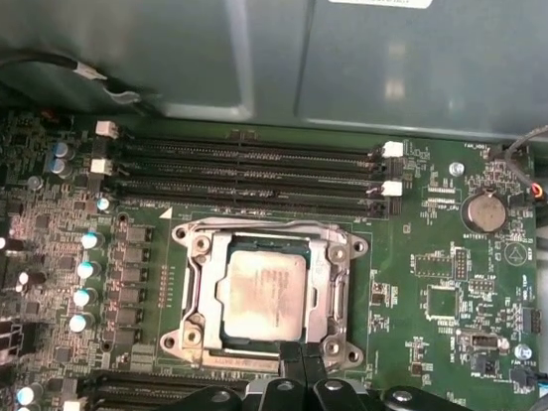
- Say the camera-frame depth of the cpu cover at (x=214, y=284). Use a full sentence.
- The cpu cover at (x=214, y=284) is at a depth of 19.7 cm.
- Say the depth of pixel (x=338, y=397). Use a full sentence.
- Pixel (x=338, y=397) is at a depth of 10.5 cm.
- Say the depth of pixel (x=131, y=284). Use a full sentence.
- Pixel (x=131, y=284) is at a depth of 20.3 cm.
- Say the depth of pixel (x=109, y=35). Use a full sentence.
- Pixel (x=109, y=35) is at a depth of 15.1 cm.
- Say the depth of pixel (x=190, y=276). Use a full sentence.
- Pixel (x=190, y=276) is at a depth of 19.9 cm.
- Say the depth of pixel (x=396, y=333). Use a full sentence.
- Pixel (x=396, y=333) is at a depth of 20.1 cm.
